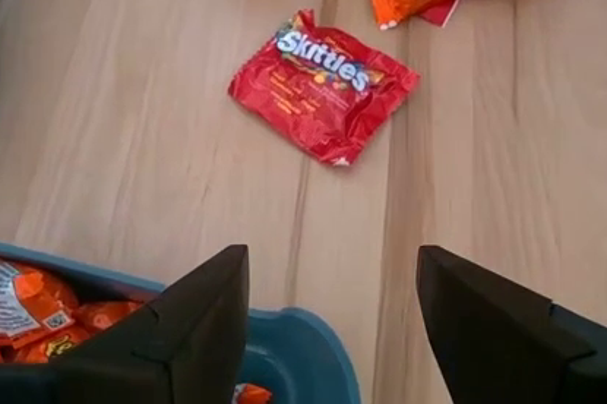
**Setting something down next to the orange candy packet at (25, 300) but not between the red pack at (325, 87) and the orange candy packet at (25, 300), which side of the orange candy packet at (25, 300) should it go, right or left?**
left

**Of the orange candy packet at (25, 300) and the red pack, is the red pack the one that isn't nearer the camera?**
yes

**Would shifting the red pack to the right, in the camera's view, reduce its clearance from the orange candy packet at (25, 300)?**
no

**Would the red pack need a longer hook than the orange candy packet at (25, 300) to pull it in to the camera?**
yes

